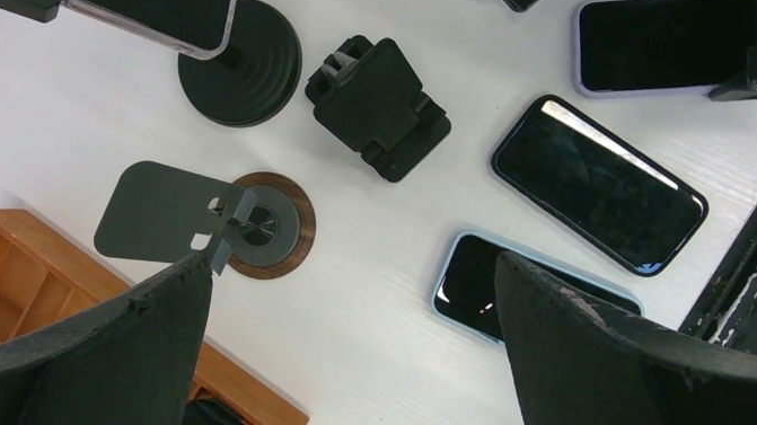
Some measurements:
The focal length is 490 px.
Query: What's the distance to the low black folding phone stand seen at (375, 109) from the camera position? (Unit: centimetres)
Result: 33.4 centimetres
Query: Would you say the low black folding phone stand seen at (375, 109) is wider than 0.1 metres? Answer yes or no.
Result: No
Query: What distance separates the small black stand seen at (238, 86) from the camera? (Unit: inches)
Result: 16.4 inches
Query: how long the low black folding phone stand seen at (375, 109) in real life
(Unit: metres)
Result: 0.110 metres
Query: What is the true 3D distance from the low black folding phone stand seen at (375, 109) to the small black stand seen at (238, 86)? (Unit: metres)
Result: 0.145 metres
